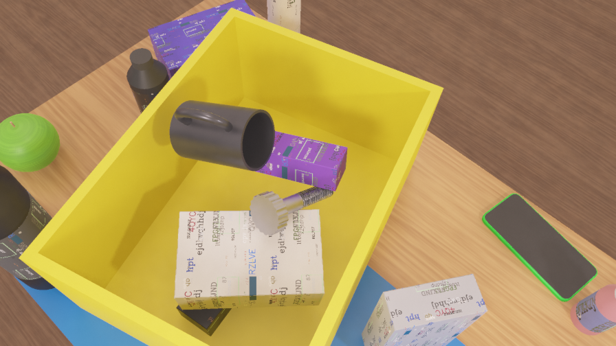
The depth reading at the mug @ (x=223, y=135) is 53 centimetres.
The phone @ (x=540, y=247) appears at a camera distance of 69 centimetres.
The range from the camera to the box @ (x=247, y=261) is 56 centimetres.
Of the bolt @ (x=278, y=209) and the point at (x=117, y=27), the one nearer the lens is the bolt @ (x=278, y=209).
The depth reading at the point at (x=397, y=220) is 71 centimetres.
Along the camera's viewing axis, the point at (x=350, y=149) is 77 centimetres out.
